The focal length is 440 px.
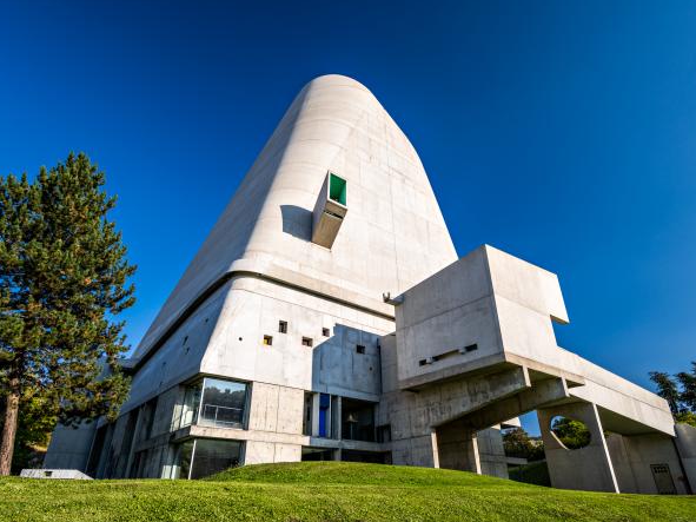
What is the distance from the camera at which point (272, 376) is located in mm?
21830

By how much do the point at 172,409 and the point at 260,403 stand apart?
441 centimetres

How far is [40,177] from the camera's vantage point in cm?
1728

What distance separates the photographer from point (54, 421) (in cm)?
3037

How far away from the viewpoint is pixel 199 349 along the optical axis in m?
21.5

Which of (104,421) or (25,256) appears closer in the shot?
(25,256)

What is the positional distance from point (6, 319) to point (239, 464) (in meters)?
10.8

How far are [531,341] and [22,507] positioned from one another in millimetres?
19292

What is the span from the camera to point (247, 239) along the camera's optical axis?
26853 mm

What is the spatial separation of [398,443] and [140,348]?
25047 mm

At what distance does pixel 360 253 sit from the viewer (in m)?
30.7

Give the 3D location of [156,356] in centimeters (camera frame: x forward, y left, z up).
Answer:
(3074, 1342, -667)

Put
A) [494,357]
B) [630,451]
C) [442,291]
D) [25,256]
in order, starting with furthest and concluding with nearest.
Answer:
1. [630,451]
2. [442,291]
3. [494,357]
4. [25,256]

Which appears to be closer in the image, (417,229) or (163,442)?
(163,442)

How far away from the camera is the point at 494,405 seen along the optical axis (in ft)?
76.6

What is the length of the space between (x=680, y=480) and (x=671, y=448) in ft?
6.18

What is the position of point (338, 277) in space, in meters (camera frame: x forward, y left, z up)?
(28.28, 0.59, -1.05)

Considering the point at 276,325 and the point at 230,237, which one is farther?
the point at 230,237

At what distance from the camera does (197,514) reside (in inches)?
284

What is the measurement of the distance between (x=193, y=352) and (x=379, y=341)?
36.6 feet

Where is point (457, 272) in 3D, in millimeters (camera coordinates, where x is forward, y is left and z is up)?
(22506, -5635, -595)

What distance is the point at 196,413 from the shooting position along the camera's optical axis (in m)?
19.8

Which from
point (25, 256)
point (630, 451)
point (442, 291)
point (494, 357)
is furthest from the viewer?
point (630, 451)
